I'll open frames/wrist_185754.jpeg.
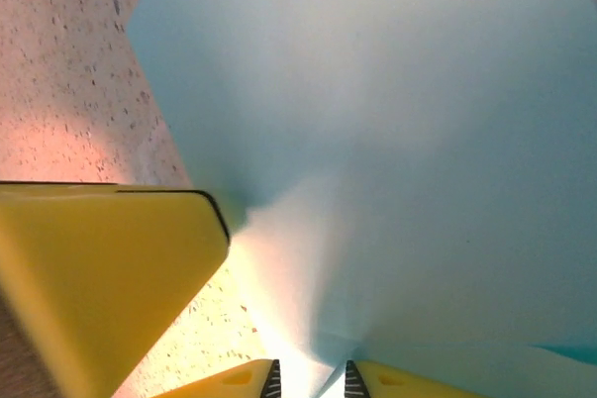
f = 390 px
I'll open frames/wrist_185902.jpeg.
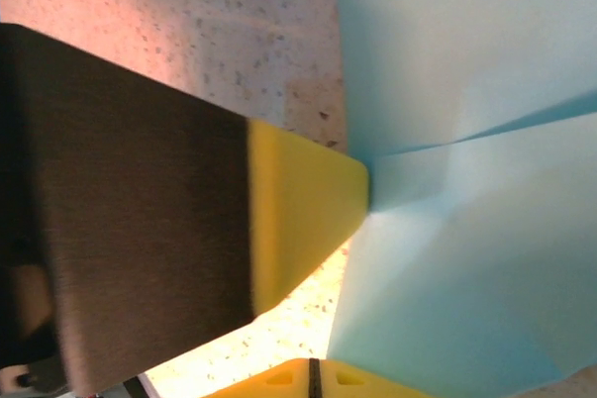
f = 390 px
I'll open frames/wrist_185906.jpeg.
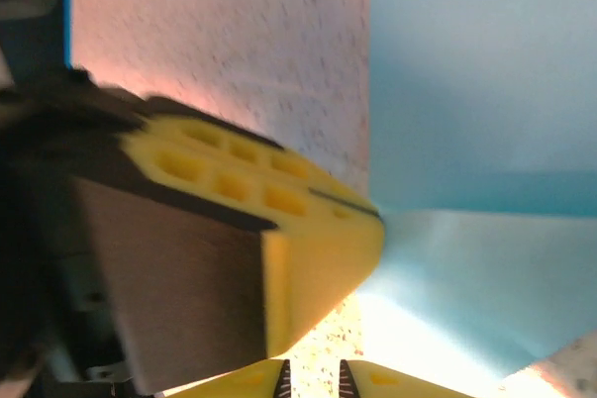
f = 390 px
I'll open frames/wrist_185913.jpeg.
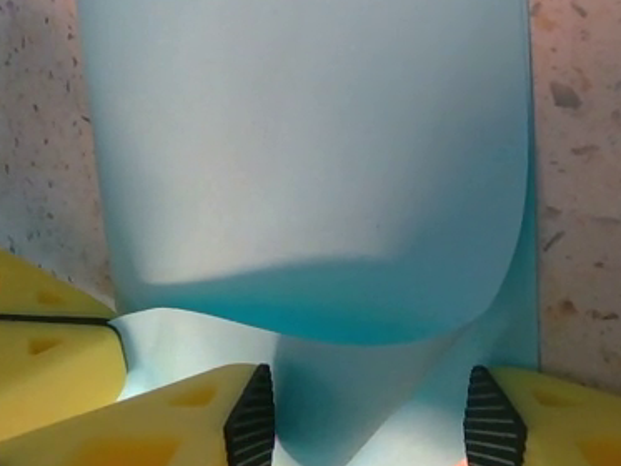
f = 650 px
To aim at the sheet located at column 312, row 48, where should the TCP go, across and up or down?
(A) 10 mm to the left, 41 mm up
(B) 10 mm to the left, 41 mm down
A

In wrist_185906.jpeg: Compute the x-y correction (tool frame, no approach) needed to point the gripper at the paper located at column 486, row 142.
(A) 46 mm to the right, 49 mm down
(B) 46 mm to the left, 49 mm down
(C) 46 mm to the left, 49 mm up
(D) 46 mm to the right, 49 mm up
D

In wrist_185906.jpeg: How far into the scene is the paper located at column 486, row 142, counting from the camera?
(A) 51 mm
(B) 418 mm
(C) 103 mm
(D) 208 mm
C

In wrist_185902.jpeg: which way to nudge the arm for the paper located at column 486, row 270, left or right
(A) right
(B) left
A

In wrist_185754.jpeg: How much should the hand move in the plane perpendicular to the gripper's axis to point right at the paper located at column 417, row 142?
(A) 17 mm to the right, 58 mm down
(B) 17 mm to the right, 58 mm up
B

